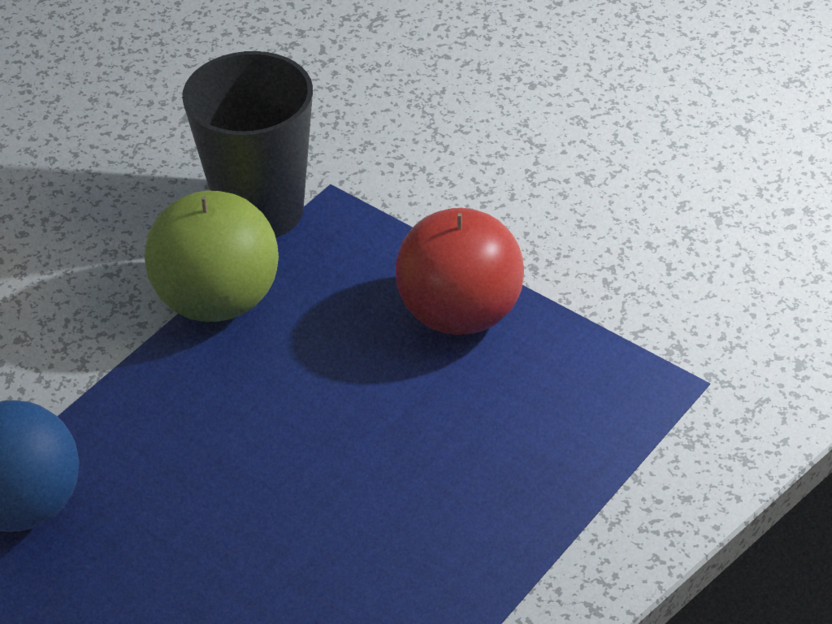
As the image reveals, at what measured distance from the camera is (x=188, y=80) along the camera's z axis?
40.77 inches

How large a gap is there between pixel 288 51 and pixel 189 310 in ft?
0.882

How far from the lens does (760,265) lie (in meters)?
1.057

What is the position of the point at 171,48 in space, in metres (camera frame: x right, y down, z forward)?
(-0.164, -0.176, 1.207)

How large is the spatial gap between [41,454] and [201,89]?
259mm

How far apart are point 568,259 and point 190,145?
0.255m

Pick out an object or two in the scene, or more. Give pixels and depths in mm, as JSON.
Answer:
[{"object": "cup", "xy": [256, 154], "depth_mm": 1016}]

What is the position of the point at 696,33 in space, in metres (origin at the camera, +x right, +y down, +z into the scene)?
(0.188, -0.186, 1.208)

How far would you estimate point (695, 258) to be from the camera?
3.483ft

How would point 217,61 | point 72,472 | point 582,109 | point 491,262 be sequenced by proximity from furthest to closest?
point 582,109 > point 217,61 > point 491,262 > point 72,472

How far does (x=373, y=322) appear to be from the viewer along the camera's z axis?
1.029m

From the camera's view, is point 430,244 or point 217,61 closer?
point 430,244

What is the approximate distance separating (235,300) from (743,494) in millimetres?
294

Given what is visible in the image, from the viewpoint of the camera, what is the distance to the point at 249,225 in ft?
3.267

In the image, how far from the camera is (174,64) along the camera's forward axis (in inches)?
47.05

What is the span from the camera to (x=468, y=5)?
4.049 ft

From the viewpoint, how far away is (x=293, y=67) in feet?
3.425

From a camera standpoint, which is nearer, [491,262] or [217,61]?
[491,262]
